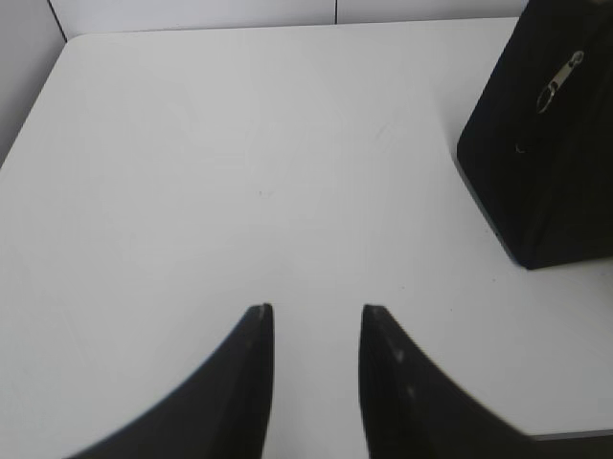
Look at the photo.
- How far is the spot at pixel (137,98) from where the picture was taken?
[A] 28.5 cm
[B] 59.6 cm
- [B]
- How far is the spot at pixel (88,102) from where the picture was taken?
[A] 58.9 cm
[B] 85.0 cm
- [A]
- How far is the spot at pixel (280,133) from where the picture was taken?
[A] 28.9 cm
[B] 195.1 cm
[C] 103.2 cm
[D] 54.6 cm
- [D]
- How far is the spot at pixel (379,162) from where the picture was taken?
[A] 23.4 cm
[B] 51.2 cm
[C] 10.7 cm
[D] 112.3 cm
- [B]
